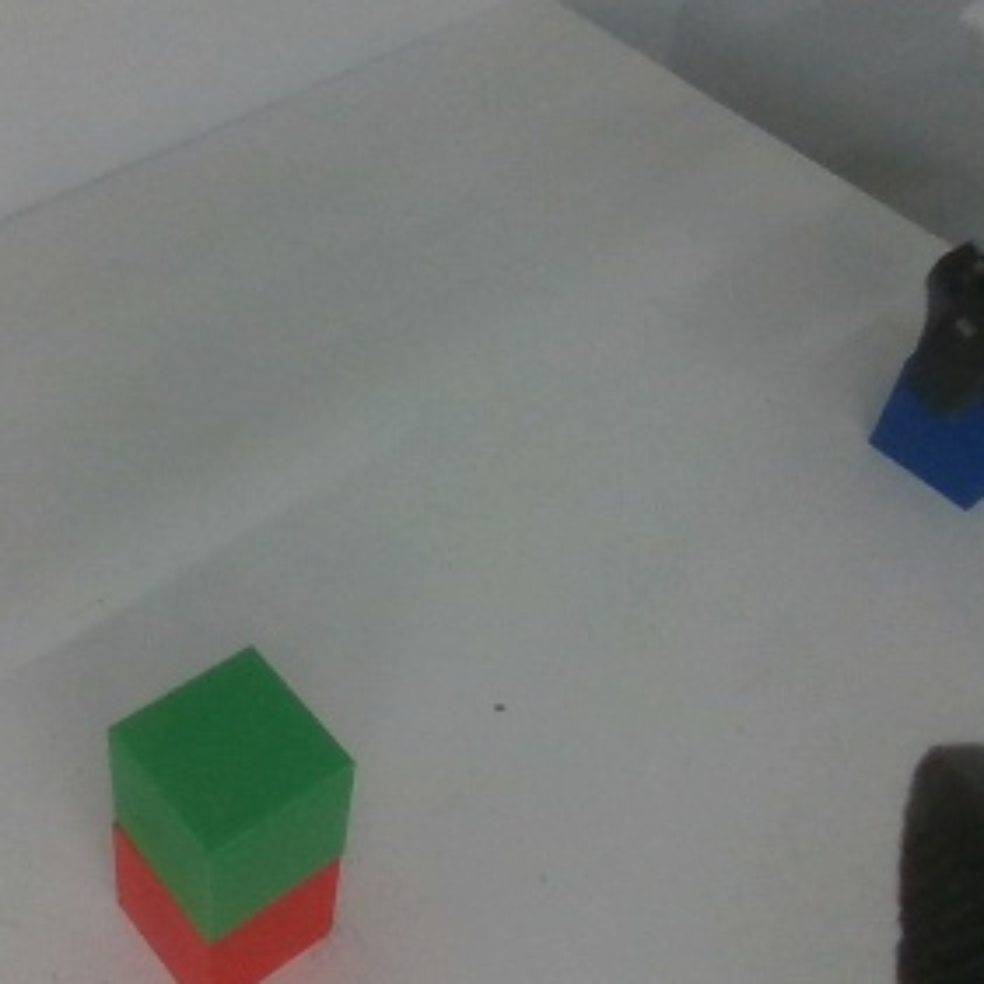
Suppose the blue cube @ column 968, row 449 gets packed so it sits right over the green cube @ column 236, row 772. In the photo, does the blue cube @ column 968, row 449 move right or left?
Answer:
left
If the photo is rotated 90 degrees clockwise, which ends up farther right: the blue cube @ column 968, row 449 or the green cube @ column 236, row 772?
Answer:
the blue cube
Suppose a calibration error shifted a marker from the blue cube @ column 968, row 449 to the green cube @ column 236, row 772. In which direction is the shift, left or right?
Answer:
left
